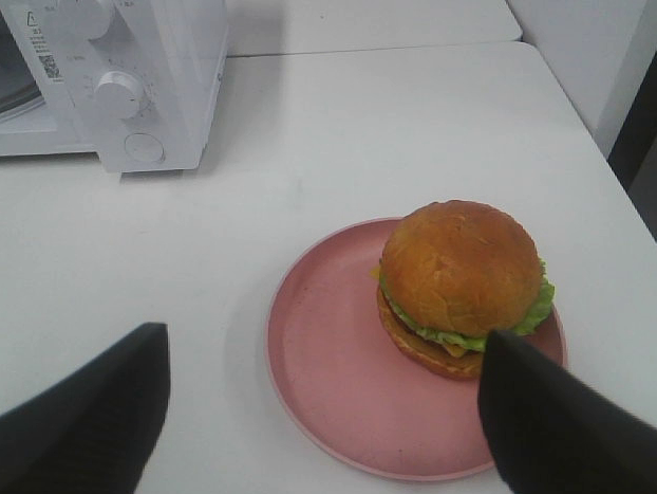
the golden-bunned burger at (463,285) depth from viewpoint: 0.301 meters
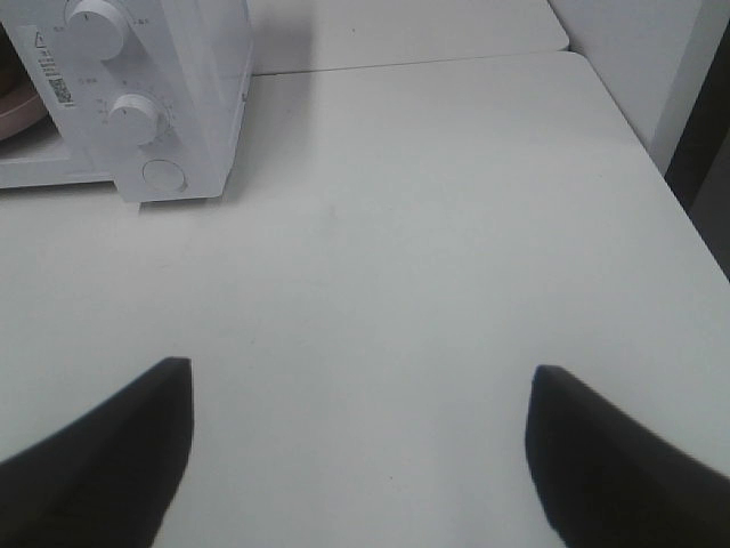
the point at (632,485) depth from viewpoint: 0.095 meters
